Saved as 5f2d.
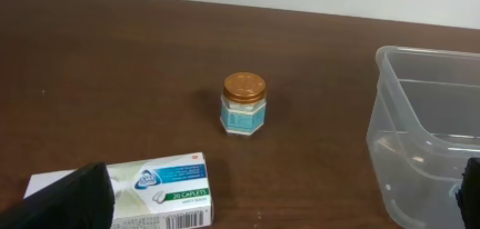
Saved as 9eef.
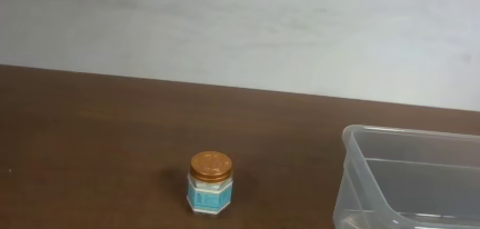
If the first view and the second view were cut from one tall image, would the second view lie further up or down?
Up.
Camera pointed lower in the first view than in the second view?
Yes.
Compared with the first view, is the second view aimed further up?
Yes.
